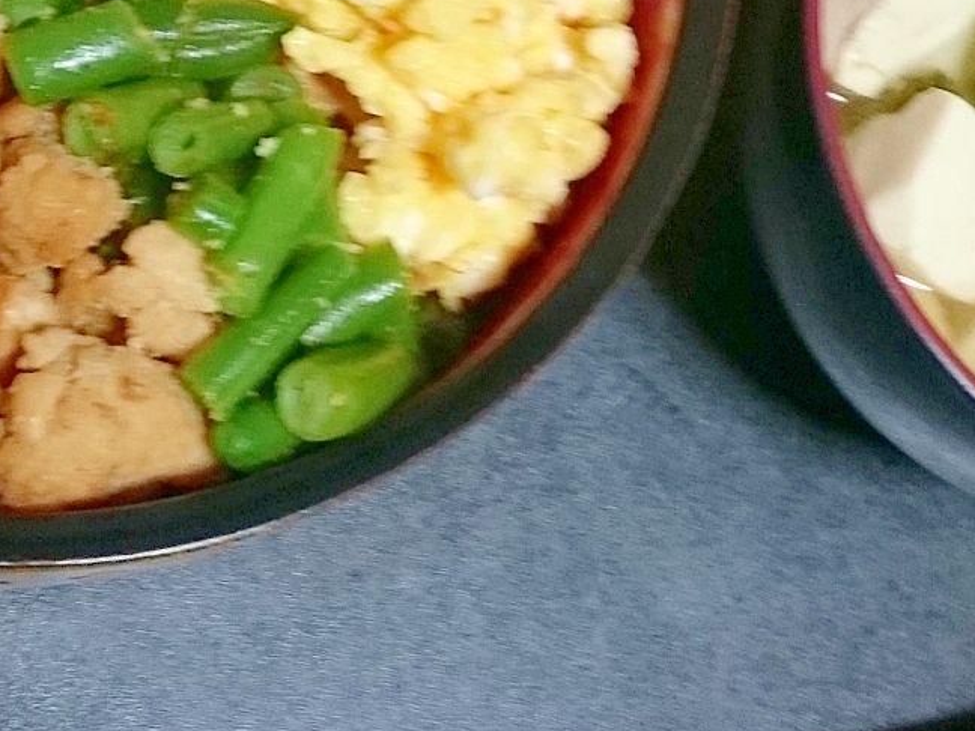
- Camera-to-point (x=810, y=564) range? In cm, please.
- Approximately 31.5 cm.
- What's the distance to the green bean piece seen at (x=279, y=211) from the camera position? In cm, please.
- I'd say 27.3 cm.
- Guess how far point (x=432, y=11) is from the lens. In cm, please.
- Roughly 28.1 cm.
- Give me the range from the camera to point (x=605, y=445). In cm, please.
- It's roughly 31.4 cm from the lens.
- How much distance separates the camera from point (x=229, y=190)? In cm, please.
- It's roughly 27.7 cm from the lens.
